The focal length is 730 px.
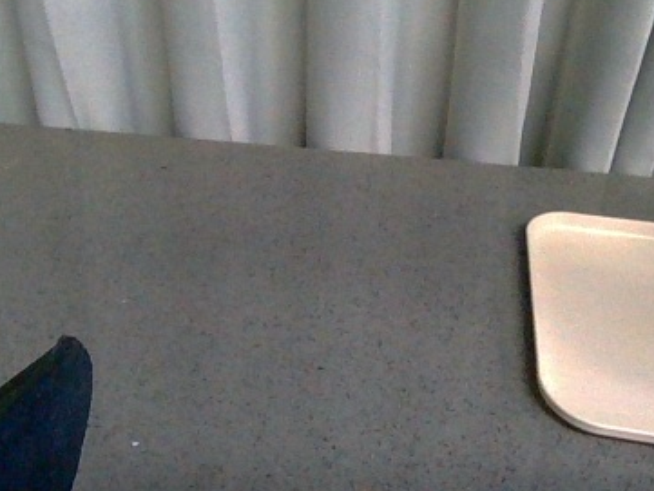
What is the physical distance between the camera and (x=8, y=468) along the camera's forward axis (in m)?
0.078

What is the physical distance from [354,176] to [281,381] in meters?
0.273

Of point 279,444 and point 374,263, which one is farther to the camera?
point 374,263

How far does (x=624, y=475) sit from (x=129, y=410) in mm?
269

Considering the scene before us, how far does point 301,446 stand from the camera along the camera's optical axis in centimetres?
39.2

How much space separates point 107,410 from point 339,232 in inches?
9.31

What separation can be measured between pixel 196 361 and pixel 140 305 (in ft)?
0.235

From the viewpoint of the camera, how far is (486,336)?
1.558 ft

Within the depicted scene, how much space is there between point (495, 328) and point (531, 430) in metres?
0.086

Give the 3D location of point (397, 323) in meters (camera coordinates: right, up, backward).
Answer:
(0.046, -0.051, -0.482)

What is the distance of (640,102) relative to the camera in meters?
0.623

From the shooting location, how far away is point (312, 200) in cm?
61.9

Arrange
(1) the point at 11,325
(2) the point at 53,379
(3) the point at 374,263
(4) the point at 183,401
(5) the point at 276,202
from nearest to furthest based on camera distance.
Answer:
(2) the point at 53,379 < (4) the point at 183,401 < (1) the point at 11,325 < (3) the point at 374,263 < (5) the point at 276,202

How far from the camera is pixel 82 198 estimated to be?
2.001 ft

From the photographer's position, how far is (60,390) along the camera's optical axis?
89 mm

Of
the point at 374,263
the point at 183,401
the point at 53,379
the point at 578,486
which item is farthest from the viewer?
the point at 374,263

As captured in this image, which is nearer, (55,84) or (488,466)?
(488,466)

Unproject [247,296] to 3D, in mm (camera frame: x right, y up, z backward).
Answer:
(-55, -35, -502)

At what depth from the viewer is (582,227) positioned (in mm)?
583

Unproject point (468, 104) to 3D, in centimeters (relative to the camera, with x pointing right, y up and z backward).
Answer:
(12.8, 12.8, -65.2)

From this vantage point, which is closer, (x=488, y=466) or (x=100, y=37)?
(x=488, y=466)

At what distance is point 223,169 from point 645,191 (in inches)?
15.00

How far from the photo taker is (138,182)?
639mm
